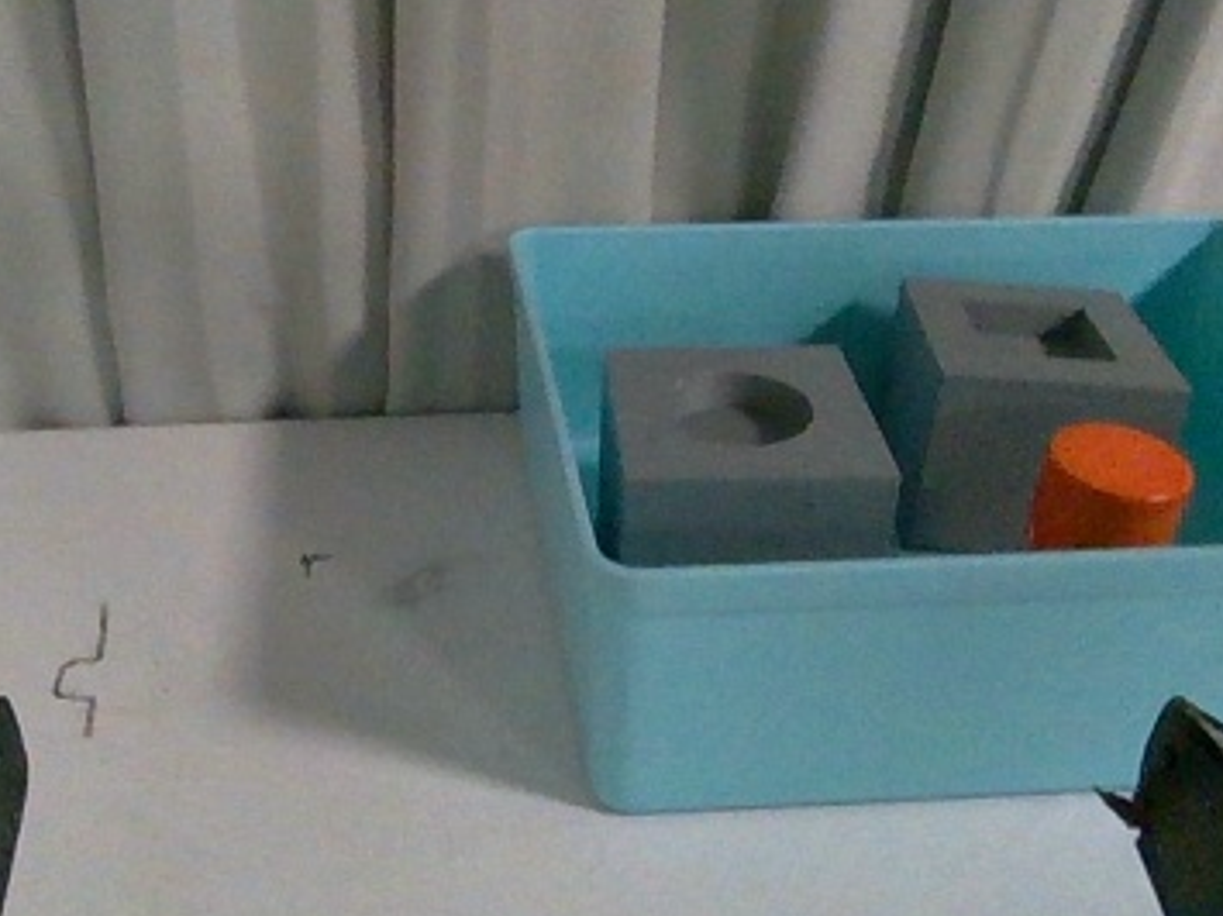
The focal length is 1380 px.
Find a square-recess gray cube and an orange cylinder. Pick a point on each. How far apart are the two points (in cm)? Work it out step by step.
Square-recess gray cube: at (745, 456), depth ≈ 44.9 cm
Orange cylinder: at (1111, 490), depth ≈ 43.3 cm
Difference across the image ≈ 11.3 cm
Depth difference = 44.9 − 43.3 = 1.6 cm
Distance = √(difference across the image² + depth difference²) = √(11.3² + 1.6²) = 11.4 cm
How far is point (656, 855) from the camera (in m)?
0.42
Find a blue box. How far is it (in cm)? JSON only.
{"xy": [876, 700], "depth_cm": 40.5}
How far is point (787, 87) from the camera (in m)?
0.58
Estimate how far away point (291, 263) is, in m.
0.59
